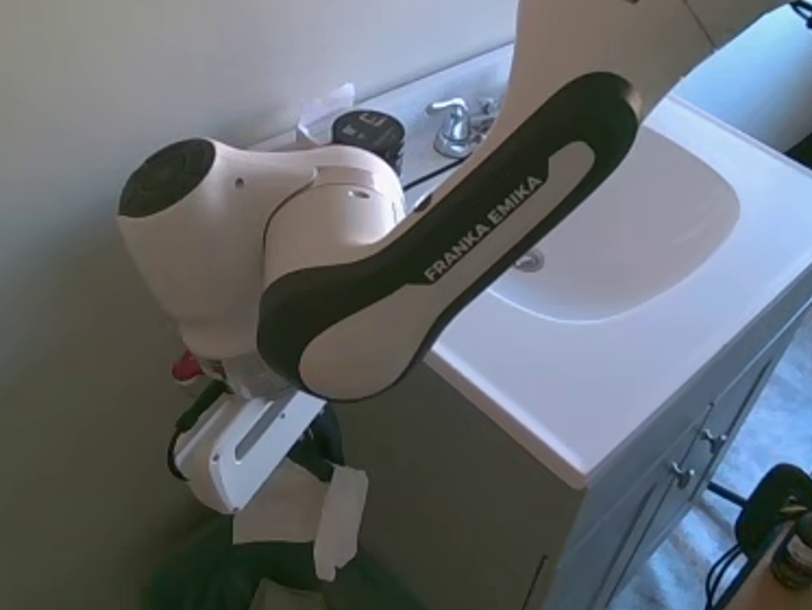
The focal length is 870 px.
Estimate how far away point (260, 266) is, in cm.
56.3
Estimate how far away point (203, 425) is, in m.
0.616
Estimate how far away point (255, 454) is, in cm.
65.0
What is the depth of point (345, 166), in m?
0.559
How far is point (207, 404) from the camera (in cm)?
61.2
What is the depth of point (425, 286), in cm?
48.1
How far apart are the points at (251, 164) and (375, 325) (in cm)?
14.1
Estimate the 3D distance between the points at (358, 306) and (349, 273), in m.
0.019
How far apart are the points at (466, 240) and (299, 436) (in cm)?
30.7
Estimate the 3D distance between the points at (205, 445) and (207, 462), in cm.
1.3
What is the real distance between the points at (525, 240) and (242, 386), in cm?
25.4
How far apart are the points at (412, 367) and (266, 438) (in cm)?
19.8
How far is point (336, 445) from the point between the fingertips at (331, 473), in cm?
4.0
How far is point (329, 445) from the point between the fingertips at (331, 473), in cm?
4.6
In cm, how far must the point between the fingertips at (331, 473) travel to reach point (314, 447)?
6.1
